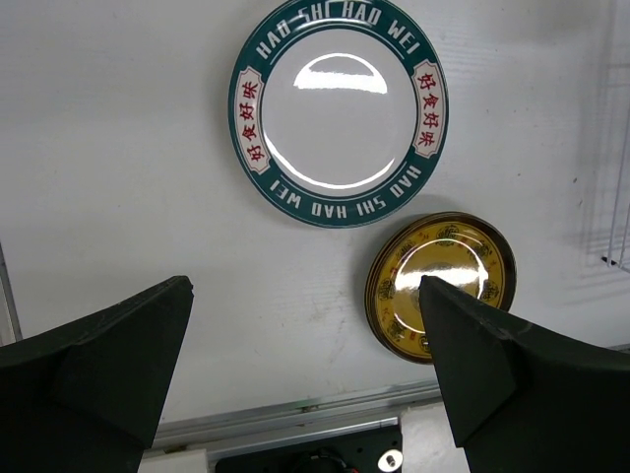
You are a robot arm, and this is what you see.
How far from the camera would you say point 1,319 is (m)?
Somewhere near 0.304 meters.
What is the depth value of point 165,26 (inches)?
11.2 inches or so.
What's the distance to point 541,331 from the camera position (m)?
It's about 0.090 meters away.
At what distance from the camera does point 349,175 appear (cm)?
That's 32.7 centimeters.
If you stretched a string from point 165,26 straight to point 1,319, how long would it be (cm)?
26.3 centimeters
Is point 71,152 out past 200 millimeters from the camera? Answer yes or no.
Yes
